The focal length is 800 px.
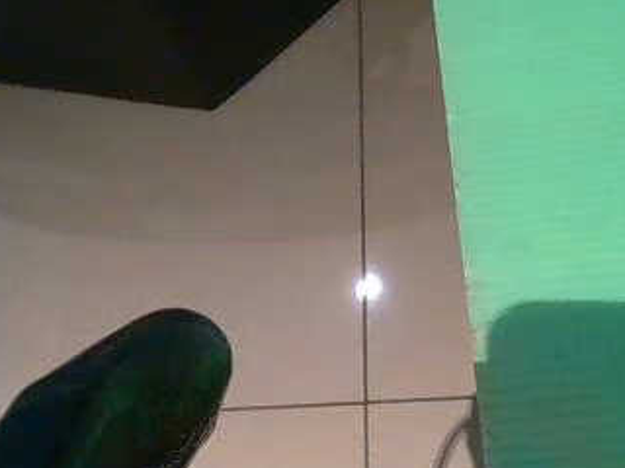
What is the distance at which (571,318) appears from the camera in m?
0.136

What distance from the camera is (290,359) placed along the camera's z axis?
29.35 inches

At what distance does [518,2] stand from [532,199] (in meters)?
0.054

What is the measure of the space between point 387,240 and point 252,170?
0.167 m

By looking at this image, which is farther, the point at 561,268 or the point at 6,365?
the point at 6,365

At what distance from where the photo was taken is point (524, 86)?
167 mm

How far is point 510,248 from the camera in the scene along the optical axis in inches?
5.75

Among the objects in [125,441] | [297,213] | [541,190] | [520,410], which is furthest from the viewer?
[297,213]

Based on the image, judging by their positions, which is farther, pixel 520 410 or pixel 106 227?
pixel 106 227

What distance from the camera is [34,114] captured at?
0.933 m

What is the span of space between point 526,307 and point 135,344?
0.076 meters

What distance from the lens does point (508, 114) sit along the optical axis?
163 millimetres

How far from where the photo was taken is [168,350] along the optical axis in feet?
0.298

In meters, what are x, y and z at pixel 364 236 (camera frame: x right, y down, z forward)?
(0.051, 0.004, 0.783)

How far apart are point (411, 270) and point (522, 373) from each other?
0.626m

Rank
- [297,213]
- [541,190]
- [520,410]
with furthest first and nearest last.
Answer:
[297,213] → [541,190] → [520,410]

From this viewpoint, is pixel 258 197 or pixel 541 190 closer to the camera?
pixel 541 190

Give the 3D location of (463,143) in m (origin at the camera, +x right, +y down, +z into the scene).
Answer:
(0.031, -0.018, 0.161)

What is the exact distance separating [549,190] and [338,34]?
760 millimetres

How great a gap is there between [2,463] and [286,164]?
2.536 ft

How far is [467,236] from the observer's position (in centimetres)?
14.9

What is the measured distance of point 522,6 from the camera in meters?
0.179

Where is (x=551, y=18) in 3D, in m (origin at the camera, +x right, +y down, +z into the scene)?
(0.053, -0.047, 0.176)
